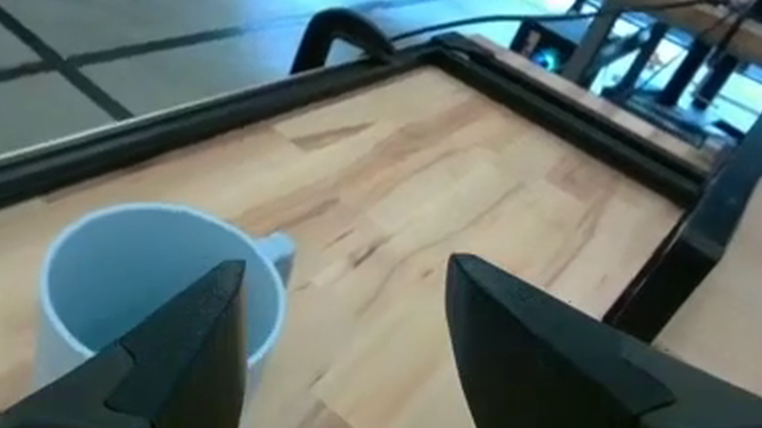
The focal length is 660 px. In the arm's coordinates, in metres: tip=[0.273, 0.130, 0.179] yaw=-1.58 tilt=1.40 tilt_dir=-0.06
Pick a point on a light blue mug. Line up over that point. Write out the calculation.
Light blue mug: at (138, 249)
Spot straight below the gripper: below the picture
Offset right in the picture ≈ -0.040 m
Offset up in the picture ≈ 0.130 m
Picture right, in the arm's axes = (cos(yaw), sin(yaw)) = (cos(-1.58), sin(-1.58)) = (-0.009, -1.000)
Picture up, in the arm's axes = (-sin(yaw), cos(yaw)) = (1.000, -0.009)
Move = offset right × picture right + offset up × picture up = -0.040 × (-0.009, -1.000) + 0.130 × (1.000, -0.009) = (0.130, 0.039) m
New position = tip + move = (0.273, 0.130) + (0.130, 0.039) = (0.403, 0.169) m
Length of the move = √(0.130² + 0.039²) = 0.136 m
Already lined up (within 0.02 m)? 0.136 ≥ 0.02, so no
